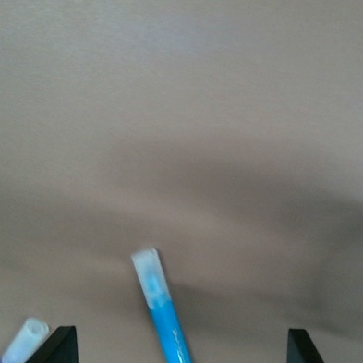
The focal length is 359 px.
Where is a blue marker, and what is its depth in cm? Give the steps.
Pixel: (171, 344)
Edges: (160, 340), (183, 332)
Apparent span = √((183 - 160)² + (340 - 332)²) = 24 px
Physical span ≈ 1.6 cm
Distance from the camera = focal length × physical span / apparent span = 359 × 1.6 / 24 = 23.9 cm
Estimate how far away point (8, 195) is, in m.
0.215
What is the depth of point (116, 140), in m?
0.206
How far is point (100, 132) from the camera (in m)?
0.204
